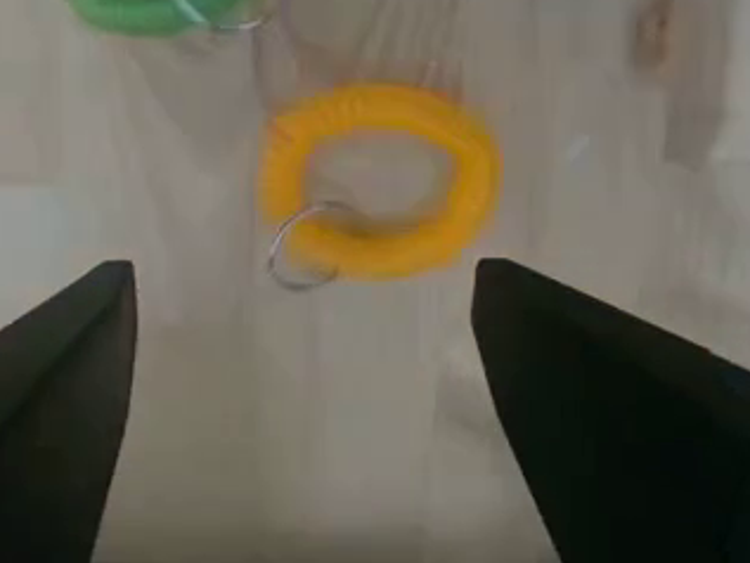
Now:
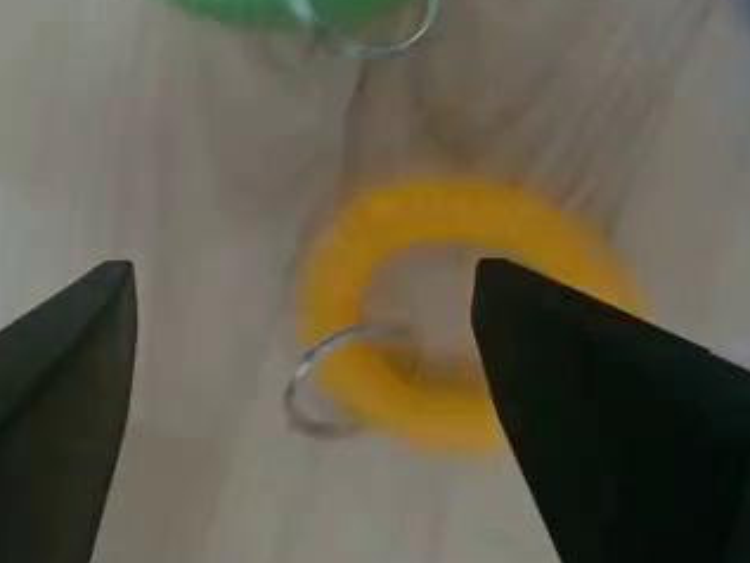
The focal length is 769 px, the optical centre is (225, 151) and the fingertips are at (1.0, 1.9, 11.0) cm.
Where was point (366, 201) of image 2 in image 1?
[279, 122]
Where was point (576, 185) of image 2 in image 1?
[425, 67]
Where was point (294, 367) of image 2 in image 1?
[268, 248]
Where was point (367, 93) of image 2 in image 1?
[262, 49]
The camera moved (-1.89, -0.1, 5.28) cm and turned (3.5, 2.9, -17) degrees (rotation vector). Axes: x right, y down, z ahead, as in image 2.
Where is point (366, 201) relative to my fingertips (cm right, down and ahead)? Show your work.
In image 1: (279, 122)
Lens distortion: small
Corrected for the turn = (279, 122) rotated by (-3.5, -2.9, 17) degrees = (240, 180)
Shift in x = 240 - 366 = -126 px
Pixels from centre = 240 - 225 = 15 px
Depth = (focal length · move right - pixels from centre · move ahead) / shift = (769 · (-1.89) - 15 · 5.28) / (-126) = (-1453.41 - 79.2) / (-126) = -1532.61 / (-126) = 12.2 cm
Right of the camera = (x - centre x) · depth / focal length = (366 - 225) · 12.2 / 769 = 2.2 cm
Down from the camera = (y - centre y) · depth / focal length = (201 - 151) · 12.2 / 769 = 0.8 cm
Offset = (right, down, depth) - fingertips = (2.2, 0.8, 12.2) - (1.0, 1.9, 11.0) = (1.2, -1.1, 1.2) cm
Would the fingertips close on that exact spot? maybe
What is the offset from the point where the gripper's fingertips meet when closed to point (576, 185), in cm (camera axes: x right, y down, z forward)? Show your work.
In image 1: (425, 67)
Lens distortion: small
Corrected for the turn = (425, 67) rotated by (-3.5, -2.9, 17) degrees = (393, 170)
Shift in x = 393 - 576 = -183 px
Pixels from centre = 393 - 225 = 168 px
Depth = (focal length · move right - pixels from centre · move ahead) / shift = (769 · (-1.89) - 168 · 5.28) / (-183) = (-1453.41 - 887.04) / (-183) = -2340.45 / (-183) = 12.8 cm
Right of the camera = (x - centre x) · depth / focal length = (576 - 225) · 12.8 / 769 = 5.8 cm
Down from the camera = (y - centre y) · depth / focal length = (185 - 151) · 12.8 / 769 = 0.6 cm
Offset = (right, down, depth) - fingertips = (5.8, 0.6, 12.8) - (1.0, 1.9, 11.0) = (4.8, -1.3, 1.8) cm
Would the fingertips close on that exact spot? no
